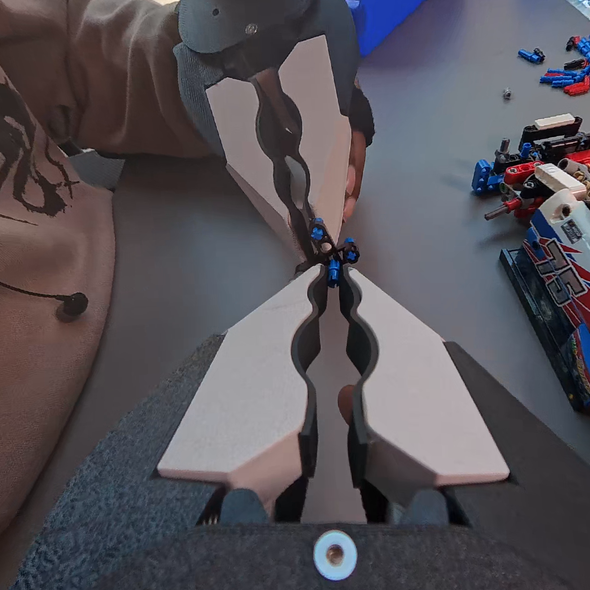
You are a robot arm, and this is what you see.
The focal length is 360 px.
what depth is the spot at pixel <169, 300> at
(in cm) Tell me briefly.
Somewhere near 25.7cm.
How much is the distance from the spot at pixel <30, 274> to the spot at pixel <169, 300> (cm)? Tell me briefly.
Close to 8.0cm.
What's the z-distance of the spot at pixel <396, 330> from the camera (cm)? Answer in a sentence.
I'd say 9.5cm.
